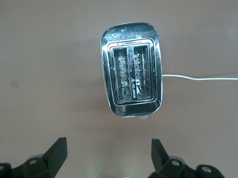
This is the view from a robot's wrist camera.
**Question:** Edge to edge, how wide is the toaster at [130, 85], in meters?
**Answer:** Roughly 0.155 m.

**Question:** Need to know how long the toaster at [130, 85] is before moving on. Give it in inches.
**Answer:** About 9.7 in, I think.

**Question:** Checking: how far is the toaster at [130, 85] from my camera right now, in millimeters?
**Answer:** The depth is 389 mm.

